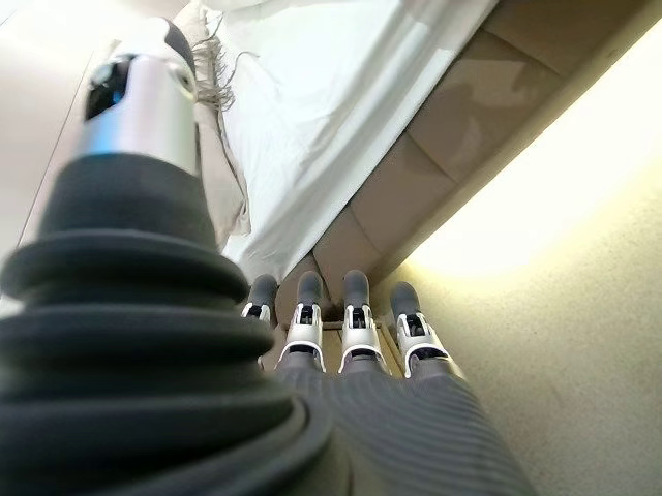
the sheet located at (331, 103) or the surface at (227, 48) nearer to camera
sheet located at (331, 103)
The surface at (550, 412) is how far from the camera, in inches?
21.2
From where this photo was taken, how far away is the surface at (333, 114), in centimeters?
60.3
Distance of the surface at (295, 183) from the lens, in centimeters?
70.1
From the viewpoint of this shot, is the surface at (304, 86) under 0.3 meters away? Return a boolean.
False
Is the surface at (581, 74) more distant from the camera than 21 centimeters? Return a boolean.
True
